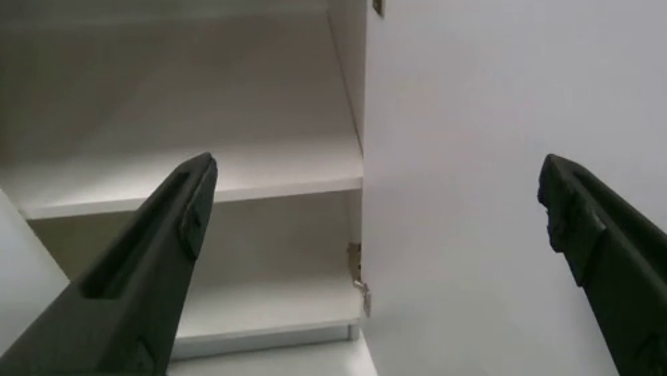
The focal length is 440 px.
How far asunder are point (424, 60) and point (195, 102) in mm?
407

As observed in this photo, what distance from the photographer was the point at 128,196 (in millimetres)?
462

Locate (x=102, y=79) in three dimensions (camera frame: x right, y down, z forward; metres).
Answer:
(-0.325, -0.153, 0.620)

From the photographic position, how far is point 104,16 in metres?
0.734

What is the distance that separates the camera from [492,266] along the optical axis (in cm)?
21.4

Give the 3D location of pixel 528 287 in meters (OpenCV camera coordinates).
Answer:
(0.083, 0.042, 0.184)

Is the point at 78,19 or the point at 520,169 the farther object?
the point at 78,19

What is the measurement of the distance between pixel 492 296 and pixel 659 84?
14.1 centimetres

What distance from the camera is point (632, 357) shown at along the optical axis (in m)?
0.081

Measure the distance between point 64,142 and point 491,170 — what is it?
1.693 ft

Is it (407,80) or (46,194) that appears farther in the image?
(46,194)

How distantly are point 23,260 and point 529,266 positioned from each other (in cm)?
51.3

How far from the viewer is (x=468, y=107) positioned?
20.6cm

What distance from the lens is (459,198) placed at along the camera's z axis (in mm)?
237

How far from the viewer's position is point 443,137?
0.791 ft

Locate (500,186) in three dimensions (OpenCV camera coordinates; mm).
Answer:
(74, -1, 192)

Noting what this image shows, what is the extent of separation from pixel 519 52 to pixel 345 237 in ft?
1.936

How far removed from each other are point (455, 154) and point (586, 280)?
0.139 meters

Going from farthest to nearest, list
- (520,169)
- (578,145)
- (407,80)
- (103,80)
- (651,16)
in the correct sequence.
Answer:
(103,80), (407,80), (520,169), (578,145), (651,16)

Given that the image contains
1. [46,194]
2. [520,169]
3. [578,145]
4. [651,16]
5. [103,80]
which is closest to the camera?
[651,16]

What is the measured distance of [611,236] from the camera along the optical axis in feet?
0.290

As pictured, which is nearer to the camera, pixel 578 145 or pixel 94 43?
pixel 578 145

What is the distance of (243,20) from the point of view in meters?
0.733
